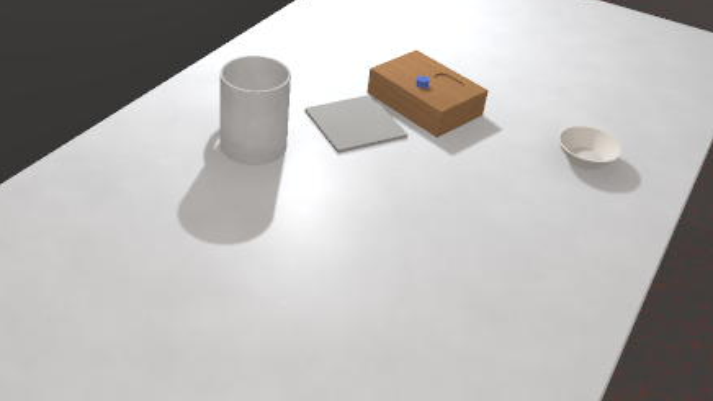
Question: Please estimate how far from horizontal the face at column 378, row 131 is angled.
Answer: around 1 deg

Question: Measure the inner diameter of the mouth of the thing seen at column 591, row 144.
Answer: around 7.5 cm

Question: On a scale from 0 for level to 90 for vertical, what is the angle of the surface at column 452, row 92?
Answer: around 3 deg

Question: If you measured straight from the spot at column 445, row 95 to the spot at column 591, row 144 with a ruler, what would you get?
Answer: around 20.2 cm

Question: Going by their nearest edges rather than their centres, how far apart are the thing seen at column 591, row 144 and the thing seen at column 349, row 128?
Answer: around 19.4 cm

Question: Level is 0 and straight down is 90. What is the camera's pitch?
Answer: around 39 deg

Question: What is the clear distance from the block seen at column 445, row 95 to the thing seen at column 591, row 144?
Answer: around 11.0 cm

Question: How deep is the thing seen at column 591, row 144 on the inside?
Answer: around 2.3 cm

